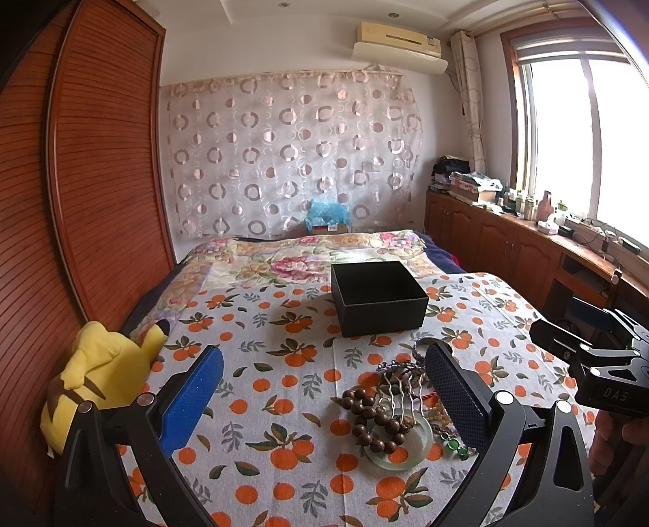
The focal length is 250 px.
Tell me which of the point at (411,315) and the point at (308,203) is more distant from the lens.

the point at (308,203)

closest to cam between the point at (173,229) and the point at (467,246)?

the point at (467,246)

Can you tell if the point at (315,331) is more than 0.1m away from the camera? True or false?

true

